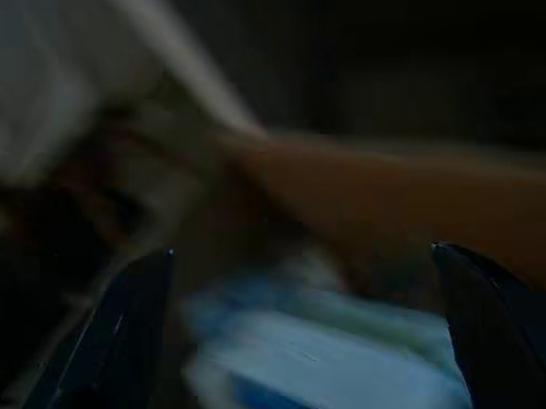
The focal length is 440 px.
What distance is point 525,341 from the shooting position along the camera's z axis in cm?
7.3

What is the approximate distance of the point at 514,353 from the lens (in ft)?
0.246

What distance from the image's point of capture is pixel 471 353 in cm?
9.2

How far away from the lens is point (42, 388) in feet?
0.221

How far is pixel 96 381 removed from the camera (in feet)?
0.223

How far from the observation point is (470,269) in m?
0.094

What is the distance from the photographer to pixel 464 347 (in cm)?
9.5
